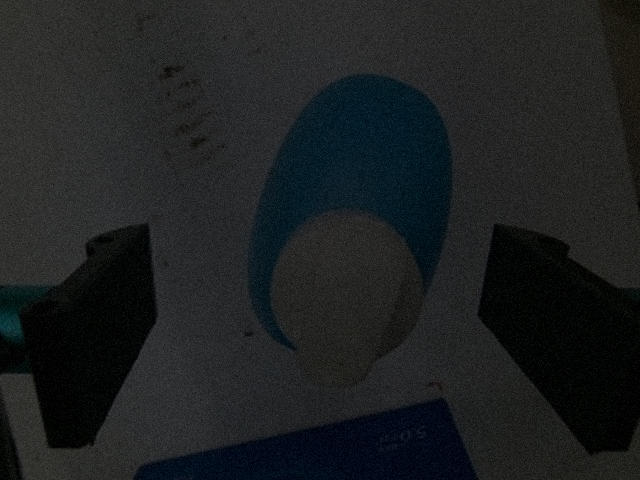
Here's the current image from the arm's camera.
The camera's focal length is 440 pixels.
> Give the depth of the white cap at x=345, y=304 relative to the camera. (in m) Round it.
I'd estimate 0.09 m.
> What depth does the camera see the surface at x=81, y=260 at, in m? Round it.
Roughly 0.29 m from the viewpoint.
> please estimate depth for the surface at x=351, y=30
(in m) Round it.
About 0.26 m.
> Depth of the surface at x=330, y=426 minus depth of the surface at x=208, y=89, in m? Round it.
The surface at x=330, y=426 is 0.06 m farther back.
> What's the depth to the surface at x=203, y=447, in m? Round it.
It's about 0.33 m away.
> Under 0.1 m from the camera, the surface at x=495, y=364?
no
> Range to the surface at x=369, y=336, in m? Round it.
About 0.09 m.
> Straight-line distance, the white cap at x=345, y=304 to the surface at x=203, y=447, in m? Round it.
They're about 0.30 m apart.
